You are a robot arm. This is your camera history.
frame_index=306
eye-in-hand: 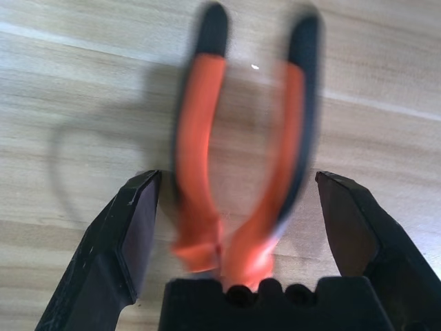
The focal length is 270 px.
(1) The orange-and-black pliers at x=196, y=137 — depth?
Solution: 12 centimetres
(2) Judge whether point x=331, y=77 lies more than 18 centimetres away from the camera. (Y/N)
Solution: N
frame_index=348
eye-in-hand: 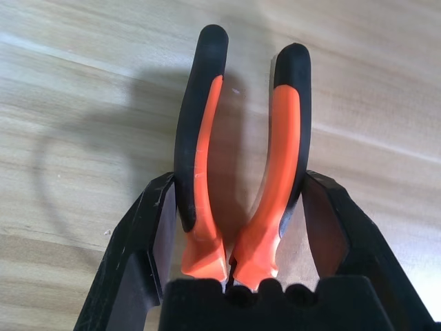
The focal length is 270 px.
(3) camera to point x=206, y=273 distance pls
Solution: 12 centimetres
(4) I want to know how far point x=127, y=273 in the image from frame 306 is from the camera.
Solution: 8 centimetres
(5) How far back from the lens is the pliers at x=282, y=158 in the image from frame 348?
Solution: 11 centimetres
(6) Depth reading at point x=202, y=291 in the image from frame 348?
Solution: 6 centimetres
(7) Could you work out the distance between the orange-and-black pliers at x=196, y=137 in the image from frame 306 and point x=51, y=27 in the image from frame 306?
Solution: 7 centimetres
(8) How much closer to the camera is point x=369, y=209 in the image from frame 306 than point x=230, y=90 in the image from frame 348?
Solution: 4 centimetres
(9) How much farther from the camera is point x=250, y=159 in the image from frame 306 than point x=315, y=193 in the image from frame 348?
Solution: 2 centimetres
